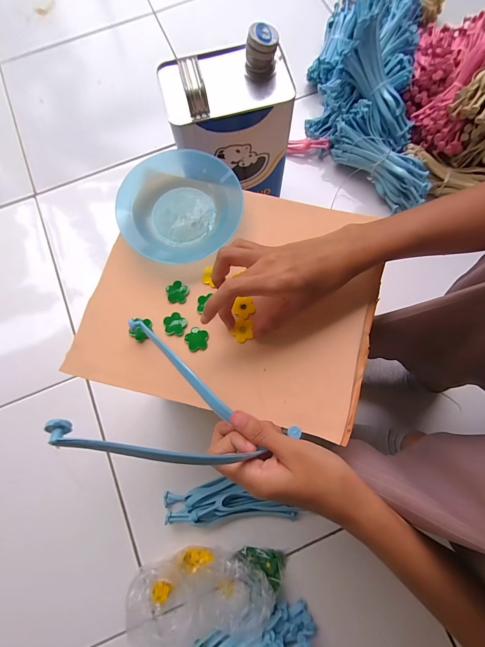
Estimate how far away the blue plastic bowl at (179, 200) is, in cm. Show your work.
Edge pixels: (115, 206), (243, 206)
Physical span: about 13.8 cm
Span in pixels = 243 - 115 = 128 px
Focal length: about 300 px
Depth = focal length * physical span / span in pixels = 300 * 13.8 / 128 = 32.3 cm
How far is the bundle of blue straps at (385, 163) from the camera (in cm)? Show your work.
Edge pixels: (337, 123), (424, 202)
Physical span: about 22.7 cm
Span in pixels = sqrt((424 - 337)^2 + (202 - 123)^2) = 118 px
Depth = focal length * physical span / span in pixels = 300 * 22.7 / 118 = 57.7 cm
